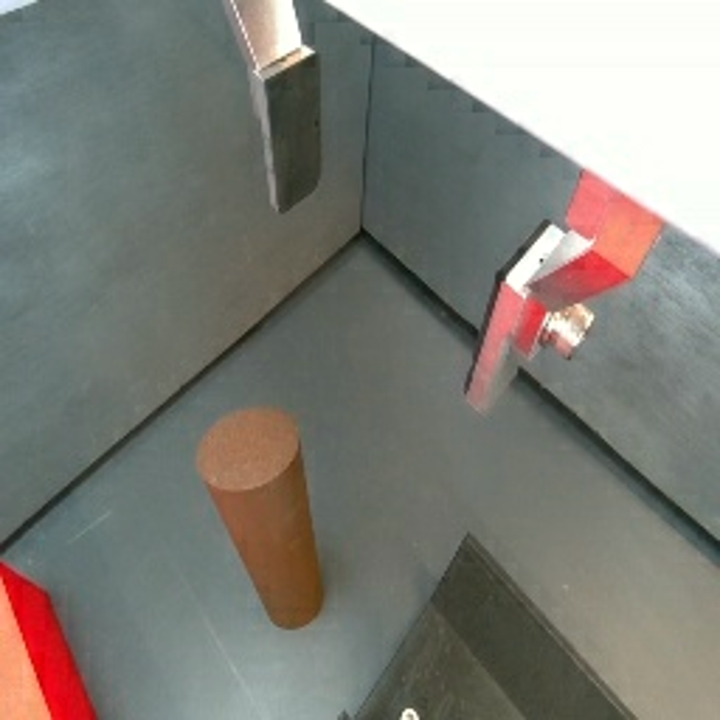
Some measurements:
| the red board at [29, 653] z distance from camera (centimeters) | 21.1 |
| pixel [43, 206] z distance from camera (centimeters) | 28.1 |
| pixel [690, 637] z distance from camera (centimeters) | 25.6 |
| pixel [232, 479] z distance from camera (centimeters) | 14.3 |
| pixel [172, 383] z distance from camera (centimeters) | 32.7 |
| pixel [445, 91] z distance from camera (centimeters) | 36.8 |
